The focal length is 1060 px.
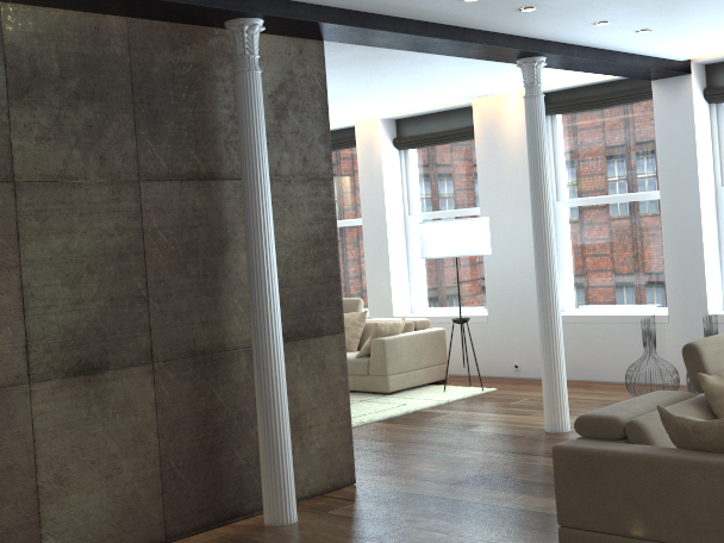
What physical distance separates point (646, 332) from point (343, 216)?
498 centimetres

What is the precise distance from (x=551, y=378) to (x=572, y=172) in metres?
3.54

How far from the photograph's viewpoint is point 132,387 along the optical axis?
5673mm

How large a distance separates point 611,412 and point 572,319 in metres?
5.90

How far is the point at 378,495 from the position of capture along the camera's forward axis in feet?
21.6

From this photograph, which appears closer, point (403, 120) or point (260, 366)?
point (260, 366)

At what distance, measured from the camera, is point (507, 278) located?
37.1ft

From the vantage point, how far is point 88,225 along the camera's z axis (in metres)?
5.50

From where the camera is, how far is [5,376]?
5.13 metres

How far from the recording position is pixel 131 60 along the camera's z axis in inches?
226

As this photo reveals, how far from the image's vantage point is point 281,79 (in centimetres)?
656

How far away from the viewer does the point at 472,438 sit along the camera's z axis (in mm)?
8200

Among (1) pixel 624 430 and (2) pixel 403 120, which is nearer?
(1) pixel 624 430

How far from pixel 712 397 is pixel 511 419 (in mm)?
3791

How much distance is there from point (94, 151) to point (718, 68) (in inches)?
258

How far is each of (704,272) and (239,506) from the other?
5483 millimetres

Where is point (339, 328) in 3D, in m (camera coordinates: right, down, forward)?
(-0.14, 0.37, 6.87)

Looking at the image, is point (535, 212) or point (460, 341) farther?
point (460, 341)

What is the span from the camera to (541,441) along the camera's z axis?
793 cm

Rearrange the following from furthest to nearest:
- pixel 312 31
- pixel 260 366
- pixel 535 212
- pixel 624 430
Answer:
pixel 535 212 > pixel 312 31 > pixel 260 366 > pixel 624 430

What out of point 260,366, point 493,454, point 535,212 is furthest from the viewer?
point 535,212

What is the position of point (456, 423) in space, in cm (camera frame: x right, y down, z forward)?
(79, 127, 891)

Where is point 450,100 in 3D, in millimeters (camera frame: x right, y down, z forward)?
(938, -1810, 11191)
